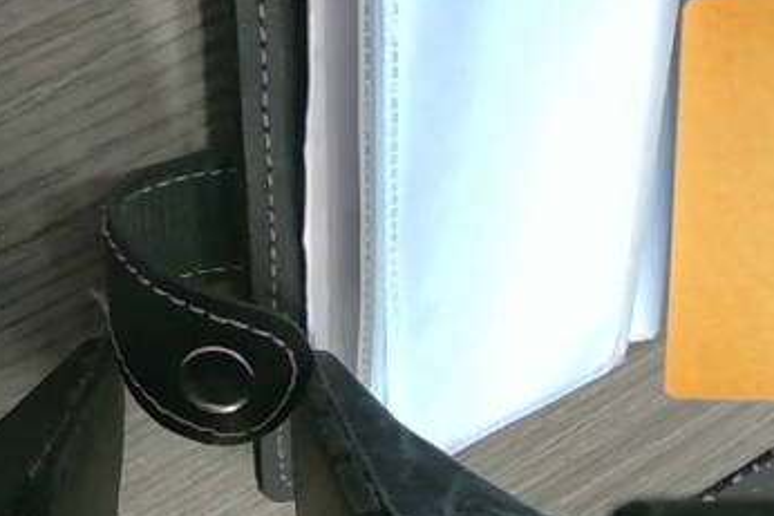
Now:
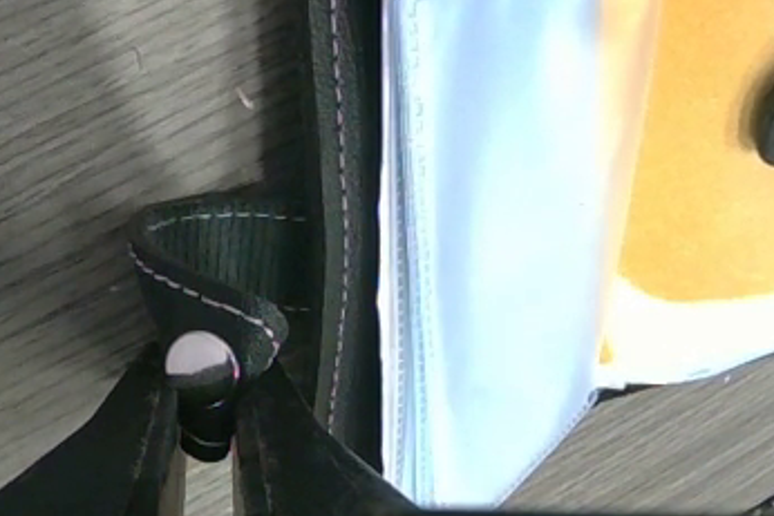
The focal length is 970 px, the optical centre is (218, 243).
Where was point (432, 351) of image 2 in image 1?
[425, 276]
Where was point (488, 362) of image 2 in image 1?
[480, 292]
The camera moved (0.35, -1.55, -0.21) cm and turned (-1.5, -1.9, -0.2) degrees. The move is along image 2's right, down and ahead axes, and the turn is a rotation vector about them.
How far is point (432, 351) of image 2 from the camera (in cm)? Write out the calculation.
Match in image 1: (425, 276)
Lens distortion: small
With the camera's turn undone = (425, 276) rotated by (1.5, 1.9, 0.2) degrees = (459, 252)
Parallax in y = 252 − 351 = -99 px
Pixels from centre = 252 − 243 = 9 px
Depth = (focal length × move down − pixels from centre × move ahead) / parallax = (970 × (-1.55) − 9 × (-0.21)) / (-99) = (-1503.5 − (-1.89)) / (-99) = -1501.61 / (-99) = 15.2 cm
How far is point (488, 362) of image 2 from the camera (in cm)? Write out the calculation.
Match in image 1: (480, 292)
Lens distortion: small
With the camera's turn undone = (480, 292) rotated by (1.5, 1.9, 0.2) degrees = (514, 268)
Parallax in y = 268 − 362 = -94 px
Pixels from centre = 268 − 243 = 25 px
Depth = (focal length × move down − pixels from centre × move ahead) / parallax = (970 × (-1.55) − 25 × (-0.21)) / (-94) = (-1503.5 − (-5.25)) / (-94) = -1498.25 / (-94) = 15.9 cm
